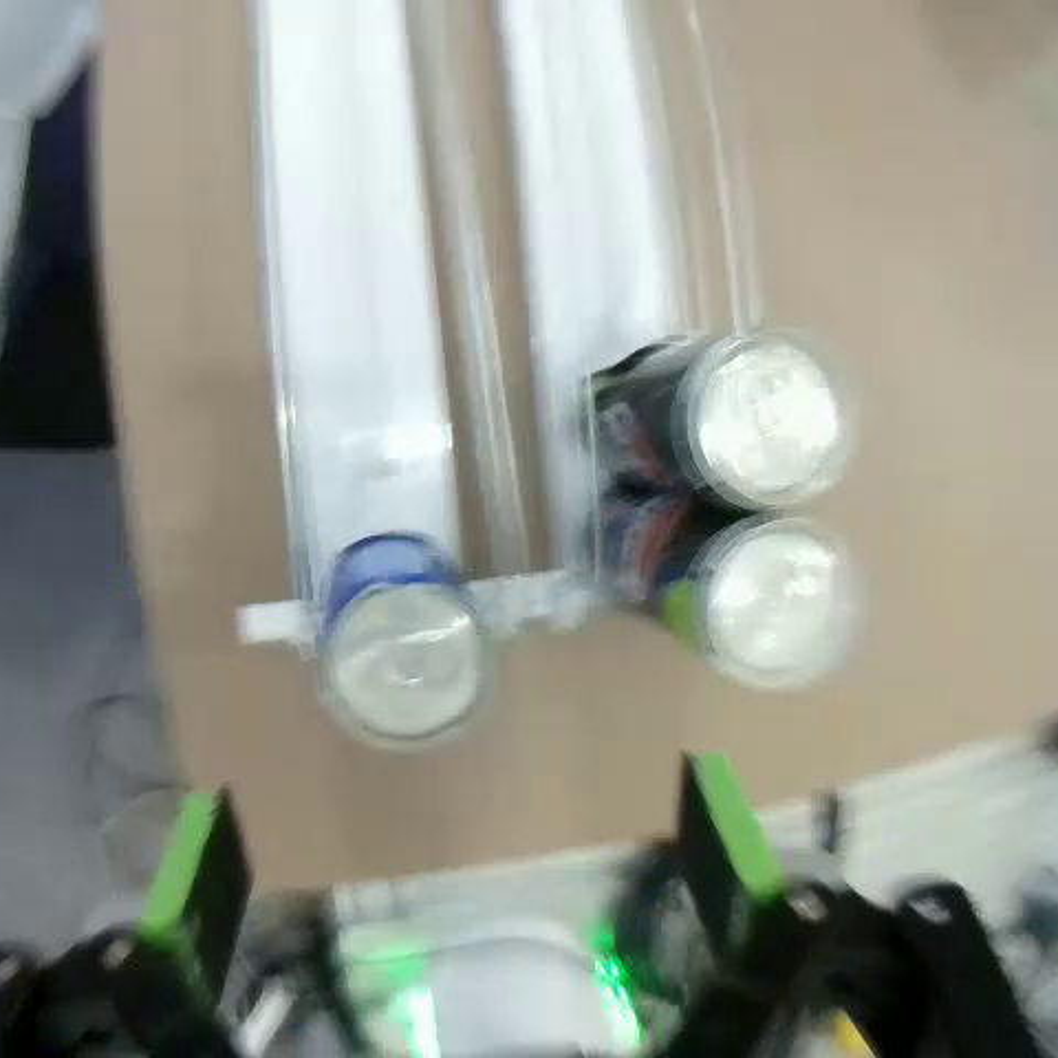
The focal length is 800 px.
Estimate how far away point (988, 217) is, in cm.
37.4
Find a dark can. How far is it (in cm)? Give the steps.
Pixel: (754, 589)
Opposite edges: (705, 658), (739, 514)
Size in the image = √((739 − 705)² + (658 − 514)²) = 148 px
Physical size ≈ 4.7 cm
Depth = focal length × physical size / size in the image = 800 × 4.7 / 148 = 25.4 cm
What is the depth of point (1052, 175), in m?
0.375
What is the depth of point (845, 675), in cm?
40.4
